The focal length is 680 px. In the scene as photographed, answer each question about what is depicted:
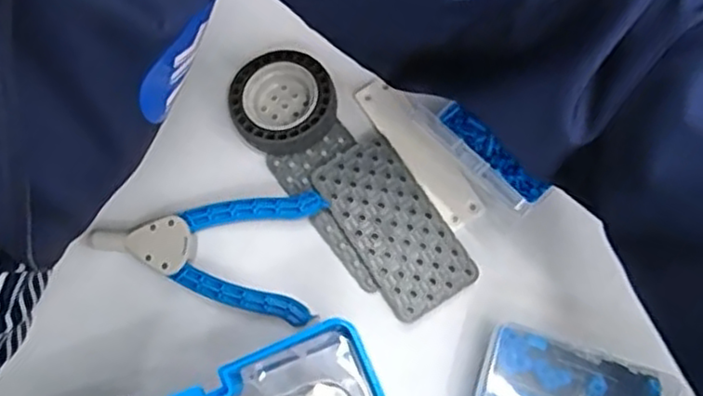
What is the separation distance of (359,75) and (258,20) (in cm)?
7.0

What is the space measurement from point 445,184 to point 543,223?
0.194ft

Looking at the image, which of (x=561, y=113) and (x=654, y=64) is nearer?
(x=654, y=64)

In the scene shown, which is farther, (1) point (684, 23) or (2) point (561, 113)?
(2) point (561, 113)

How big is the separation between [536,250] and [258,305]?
15.8 centimetres

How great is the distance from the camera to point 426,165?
15.36 inches

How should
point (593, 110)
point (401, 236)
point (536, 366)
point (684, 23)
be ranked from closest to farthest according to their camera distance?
point (684, 23)
point (593, 110)
point (536, 366)
point (401, 236)

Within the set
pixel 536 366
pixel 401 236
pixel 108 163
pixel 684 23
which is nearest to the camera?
pixel 684 23

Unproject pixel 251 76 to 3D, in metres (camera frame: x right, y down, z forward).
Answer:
(-0.058, -0.070, 0.392)

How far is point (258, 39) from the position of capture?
0.416 meters

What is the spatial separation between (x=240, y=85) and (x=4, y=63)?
7.99 inches

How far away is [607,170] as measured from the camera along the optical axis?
0.250 meters

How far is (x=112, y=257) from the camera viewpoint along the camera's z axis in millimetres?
385

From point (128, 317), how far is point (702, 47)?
1.004 feet

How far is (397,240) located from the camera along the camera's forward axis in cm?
37.8

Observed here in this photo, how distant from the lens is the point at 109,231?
38.8cm

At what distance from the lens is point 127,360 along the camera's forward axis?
37.1 centimetres

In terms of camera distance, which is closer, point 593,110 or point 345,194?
point 593,110

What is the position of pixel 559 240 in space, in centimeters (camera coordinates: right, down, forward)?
(11.7, 2.4, 38.2)

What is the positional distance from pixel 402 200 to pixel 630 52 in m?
0.169

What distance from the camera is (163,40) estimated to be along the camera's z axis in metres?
0.243

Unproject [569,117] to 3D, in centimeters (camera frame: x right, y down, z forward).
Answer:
(8.2, -3.0, 25.5)

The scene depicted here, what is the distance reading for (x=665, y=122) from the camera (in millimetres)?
232
